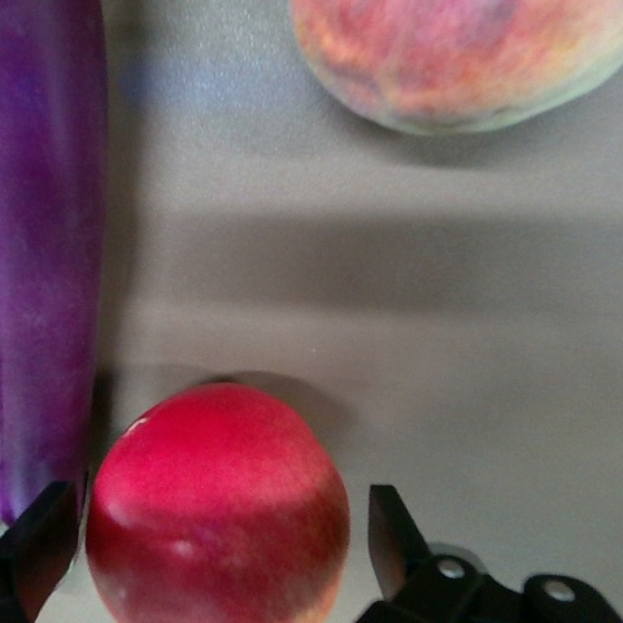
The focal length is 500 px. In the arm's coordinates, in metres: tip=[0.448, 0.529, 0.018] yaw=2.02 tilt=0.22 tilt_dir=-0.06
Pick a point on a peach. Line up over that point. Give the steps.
Peach: at (418, 65)
Spot straight below the gripper: (238, 456)
Error right in the image ~ 0.044 m
Error up in the image ~ 0.122 m
Image right, in the arm's axes = (cos(yaw), sin(yaw)) = (cos(2.02), sin(2.02)) = (-0.434, 0.901)
Image up, in the arm's axes = (-sin(yaw), cos(yaw)) = (-0.901, -0.434)
Move = error right * image right + error up * image up = 0.044 * (-0.434, 0.901) + 0.122 * (-0.901, -0.434) = (-0.129, -0.013) m
New position = tip + move = (0.448, 0.529) + (-0.129, -0.013) = (0.319, 0.516) m
Distance to move = sqrt((-0.129)**2 + (-0.013)**2) = 0.130 m
Already lined up (within 0.02 m)? 0.130 >= 0.02, so no
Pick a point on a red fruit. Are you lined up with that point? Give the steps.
Red fruit: at (219, 519)
Spot straight below the gripper: (238, 456)
Error right in the image ~ 0.005 m, after correcting for the viewing angle (in raw pixels, the point is left of the landing spot)
Error up in the image ~ 0.022 m, after correcting for the viewing angle (in raw pixels, the point is below the landing spot)
Image right, in the arm's axes = (cos(yaw), sin(yaw)) = (cos(2.02), sin(2.02)) = (-0.434, 0.901)
Image up, in the arm's axes = (-sin(yaw), cos(yaw)) = (-0.901, -0.434)
Move = error right * image right + error up * image up = 0.005 * (-0.434, 0.901) + 0.022 * (-0.901, -0.434) = (-0.022, -0.005) m
New position = tip + move = (0.448, 0.529) + (-0.022, -0.005) = (0.426, 0.524) m
Distance to move = sqrt((-0.022)**2 + (-0.005)**2) = 0.023 m
Lined up (within 0.02 m)? 0.023 >= 0.02, so no
